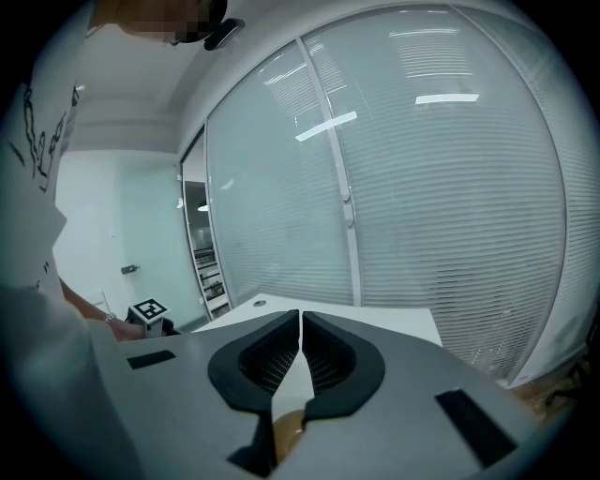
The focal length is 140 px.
> If you measured straight from the spot at pixel (347, 244) to the spot at pixel (353, 181) with a ruler, what would you get?
9.8 inches
> Estimate, in the real 3D scene, the distance from the spot at pixel (226, 318) to the spot at pixel (307, 112).
40.4 inches
> What depth would a depth sensor at the camera report for the spot at pixel (353, 181)?
19.7 inches
> Say how far the spot at pixel (384, 143) is from the spot at pixel (348, 293).
24.5 inches
> Say the depth of the spot at pixel (226, 318).
20.7 inches
> If I'm looking through this camera, how far away is the spot at pixel (307, 112)?
21.5 inches
> The spot at pixel (384, 143) or the spot at pixel (348, 293): which one is farther away from the camera?
the spot at pixel (348, 293)
> what depth is the spot at pixel (371, 235) at
19.6 inches
